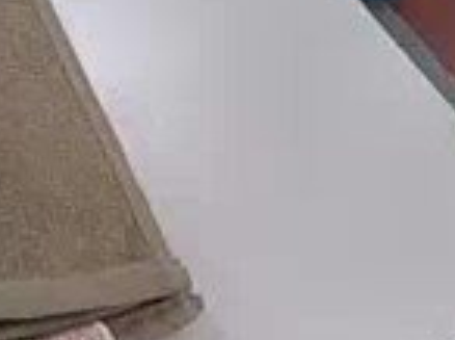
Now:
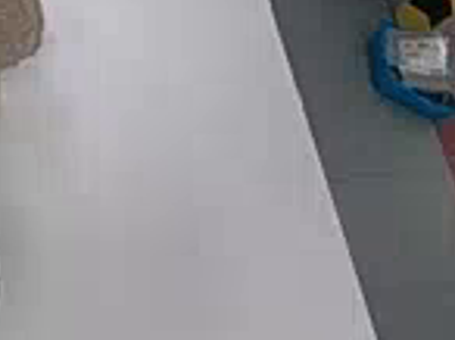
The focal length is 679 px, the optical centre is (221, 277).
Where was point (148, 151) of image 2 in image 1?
out of view
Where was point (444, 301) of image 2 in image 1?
hidden
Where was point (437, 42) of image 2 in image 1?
out of view
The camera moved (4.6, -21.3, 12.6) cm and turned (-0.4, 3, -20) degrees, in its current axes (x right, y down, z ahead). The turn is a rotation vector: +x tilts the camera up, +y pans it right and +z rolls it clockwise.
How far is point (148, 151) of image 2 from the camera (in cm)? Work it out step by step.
Match in image 1: out of view, so can't triangulate
Estimated depth ≈ 31.9 cm
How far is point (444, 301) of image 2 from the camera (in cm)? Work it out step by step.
Match in image 1: hidden, so can't triangulate
Estimated depth ≈ 178.9 cm
